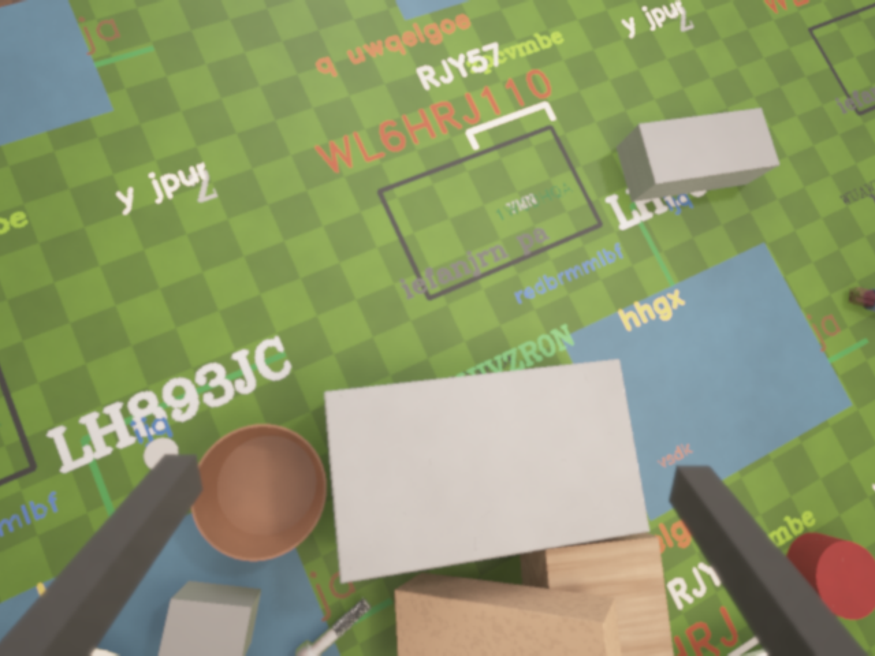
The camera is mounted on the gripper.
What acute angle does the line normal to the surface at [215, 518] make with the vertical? Around 73 degrees.
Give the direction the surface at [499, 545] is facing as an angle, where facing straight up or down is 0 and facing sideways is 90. Around 0 degrees.
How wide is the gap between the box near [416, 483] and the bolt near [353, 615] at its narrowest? Around 1.1 inches.
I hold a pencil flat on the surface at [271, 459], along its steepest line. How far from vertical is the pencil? Around 90 degrees.
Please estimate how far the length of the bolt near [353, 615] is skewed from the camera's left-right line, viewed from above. Around 40 degrees.
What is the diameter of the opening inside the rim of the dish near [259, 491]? Around 2.8 inches.
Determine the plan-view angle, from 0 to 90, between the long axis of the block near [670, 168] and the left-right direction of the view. Around 12 degrees.
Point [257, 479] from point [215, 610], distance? Around 2.7 inches.
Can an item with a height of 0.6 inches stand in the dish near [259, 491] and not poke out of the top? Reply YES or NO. YES.
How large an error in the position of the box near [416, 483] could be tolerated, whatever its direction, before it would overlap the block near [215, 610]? Around 2.1 inches.
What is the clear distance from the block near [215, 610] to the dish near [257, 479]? Around 0.9 inches.
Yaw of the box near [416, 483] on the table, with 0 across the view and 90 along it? Around 7 degrees.
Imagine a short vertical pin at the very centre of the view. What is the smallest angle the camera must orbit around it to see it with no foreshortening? Around 77 degrees.
